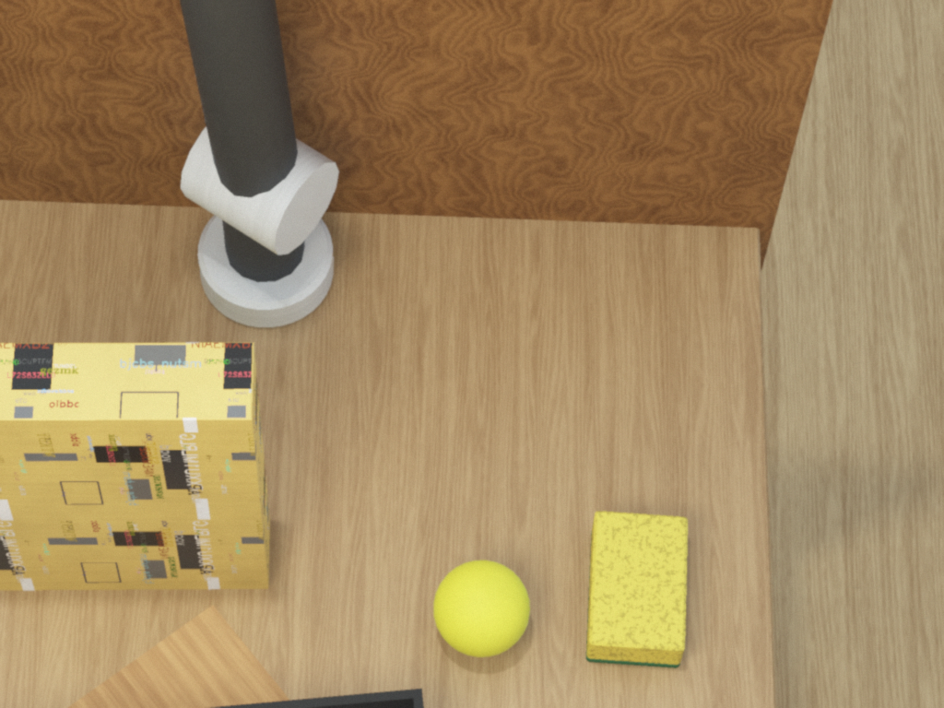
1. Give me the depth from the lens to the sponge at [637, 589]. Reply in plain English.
The sponge at [637, 589] lies at roughly 1.76 m from the camera.
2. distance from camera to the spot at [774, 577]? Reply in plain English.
The depth at the spot at [774, 577] is 2.66 m.
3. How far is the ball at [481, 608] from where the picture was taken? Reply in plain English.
Relative to the camera, the ball at [481, 608] sits at a depth of 1.72 m.
